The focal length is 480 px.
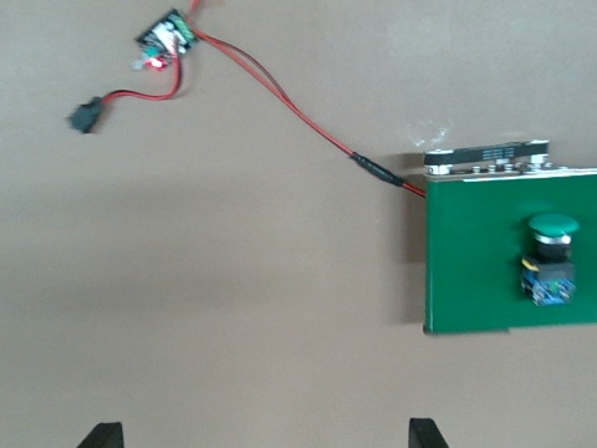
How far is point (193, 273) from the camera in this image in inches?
20.62

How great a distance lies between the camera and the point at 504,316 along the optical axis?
0.46 m

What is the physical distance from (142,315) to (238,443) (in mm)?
200

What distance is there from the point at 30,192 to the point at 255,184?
0.23m

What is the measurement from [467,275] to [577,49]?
24.1 cm

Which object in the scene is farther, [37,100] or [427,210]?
[37,100]

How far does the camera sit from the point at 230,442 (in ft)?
1.90

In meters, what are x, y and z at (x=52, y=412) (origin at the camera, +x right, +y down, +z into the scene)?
(-0.297, 0.228, 0.568)

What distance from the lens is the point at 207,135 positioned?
48.7 cm

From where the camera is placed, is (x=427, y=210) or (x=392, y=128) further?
(x=392, y=128)

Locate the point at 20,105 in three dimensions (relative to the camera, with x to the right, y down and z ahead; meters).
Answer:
(-0.275, -0.117, 0.481)

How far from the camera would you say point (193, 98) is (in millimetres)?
479

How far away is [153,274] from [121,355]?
11.0cm

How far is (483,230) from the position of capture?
1.445 feet

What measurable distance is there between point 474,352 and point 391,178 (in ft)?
0.75

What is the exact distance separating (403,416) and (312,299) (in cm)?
18.8

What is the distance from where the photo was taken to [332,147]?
0.49 m

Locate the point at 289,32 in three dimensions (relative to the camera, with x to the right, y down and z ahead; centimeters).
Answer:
(-0.9, -18.0, 46.3)

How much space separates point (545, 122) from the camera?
0.48m

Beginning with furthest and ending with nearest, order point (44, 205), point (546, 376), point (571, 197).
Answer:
point (546, 376) → point (44, 205) → point (571, 197)

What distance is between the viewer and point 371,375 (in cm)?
55.4

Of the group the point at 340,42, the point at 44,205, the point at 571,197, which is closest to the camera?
the point at 571,197
